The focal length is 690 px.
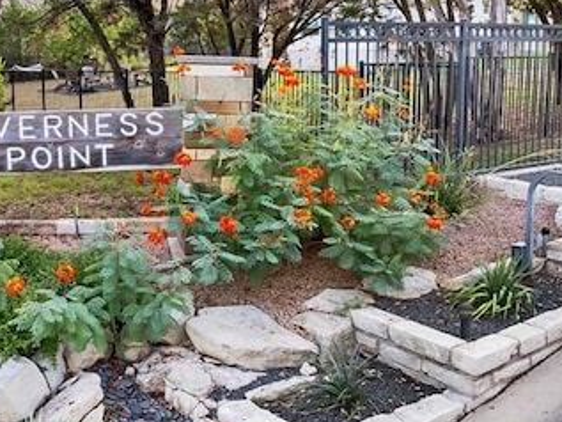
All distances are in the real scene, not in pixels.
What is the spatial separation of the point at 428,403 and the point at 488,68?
390cm

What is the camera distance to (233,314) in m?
3.41

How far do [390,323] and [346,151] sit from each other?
96 cm

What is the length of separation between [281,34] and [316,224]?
901cm

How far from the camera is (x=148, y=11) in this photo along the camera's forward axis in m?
10.3

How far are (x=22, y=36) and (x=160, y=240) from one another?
987 centimetres

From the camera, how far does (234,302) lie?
3.60 m

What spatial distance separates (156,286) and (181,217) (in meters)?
0.35

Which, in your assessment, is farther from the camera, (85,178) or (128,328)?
(85,178)

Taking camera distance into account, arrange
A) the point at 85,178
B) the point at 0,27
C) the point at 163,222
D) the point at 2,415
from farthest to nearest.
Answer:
the point at 0,27 → the point at 85,178 → the point at 163,222 → the point at 2,415

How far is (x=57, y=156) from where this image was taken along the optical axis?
3.68m

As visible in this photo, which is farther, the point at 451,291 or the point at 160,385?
the point at 451,291

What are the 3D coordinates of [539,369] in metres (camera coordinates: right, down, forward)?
(1.16, 0.71, 3.28)

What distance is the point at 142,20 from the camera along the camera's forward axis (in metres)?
10.4

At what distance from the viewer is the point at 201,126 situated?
12.5 ft

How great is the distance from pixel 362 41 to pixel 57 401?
357 cm

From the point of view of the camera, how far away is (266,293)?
3.71 m

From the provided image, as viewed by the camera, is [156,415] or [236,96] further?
[236,96]

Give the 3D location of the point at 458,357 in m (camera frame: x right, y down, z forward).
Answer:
(0.74, 0.61, 3.01)

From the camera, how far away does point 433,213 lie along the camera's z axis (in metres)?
4.51

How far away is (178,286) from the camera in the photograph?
324 centimetres

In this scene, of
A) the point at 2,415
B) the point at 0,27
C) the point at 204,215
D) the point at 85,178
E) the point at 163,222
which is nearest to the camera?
the point at 2,415

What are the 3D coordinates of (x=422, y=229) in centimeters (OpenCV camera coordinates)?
(74, 9, 373)
